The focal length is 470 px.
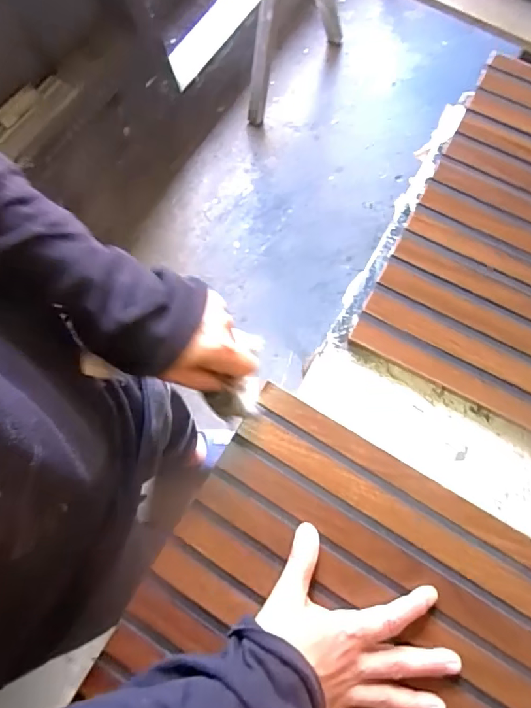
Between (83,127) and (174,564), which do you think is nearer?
(174,564)

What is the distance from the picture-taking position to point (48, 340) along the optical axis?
39.1 centimetres

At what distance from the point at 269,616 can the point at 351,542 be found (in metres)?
0.09

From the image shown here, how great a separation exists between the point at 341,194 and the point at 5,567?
1.32 meters

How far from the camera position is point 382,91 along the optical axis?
4.666 feet

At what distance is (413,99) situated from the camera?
55.76 inches

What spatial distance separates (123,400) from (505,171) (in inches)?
17.88

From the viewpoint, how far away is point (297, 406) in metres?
0.43

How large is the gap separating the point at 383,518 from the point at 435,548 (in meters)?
0.05

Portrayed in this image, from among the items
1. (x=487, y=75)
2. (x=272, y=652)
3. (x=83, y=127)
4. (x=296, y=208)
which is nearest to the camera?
(x=272, y=652)

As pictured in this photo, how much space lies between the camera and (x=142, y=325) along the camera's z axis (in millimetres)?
349

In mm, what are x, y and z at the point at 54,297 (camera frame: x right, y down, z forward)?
(-151, -43, 354)

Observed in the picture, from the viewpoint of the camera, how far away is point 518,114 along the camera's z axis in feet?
1.54

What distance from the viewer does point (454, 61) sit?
1.39m

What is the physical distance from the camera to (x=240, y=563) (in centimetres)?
40.8

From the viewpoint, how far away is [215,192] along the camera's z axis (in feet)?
4.59

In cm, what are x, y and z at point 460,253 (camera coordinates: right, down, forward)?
(19.4, -10.0, 44.5)

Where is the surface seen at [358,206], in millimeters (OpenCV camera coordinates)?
(284, -449, 1373)

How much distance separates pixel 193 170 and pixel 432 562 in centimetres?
133.3

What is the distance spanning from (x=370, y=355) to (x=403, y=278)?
0.08 m

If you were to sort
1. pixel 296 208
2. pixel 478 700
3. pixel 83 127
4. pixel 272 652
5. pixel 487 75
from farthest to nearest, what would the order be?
pixel 296 208, pixel 83 127, pixel 487 75, pixel 478 700, pixel 272 652

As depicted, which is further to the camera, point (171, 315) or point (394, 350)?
point (394, 350)
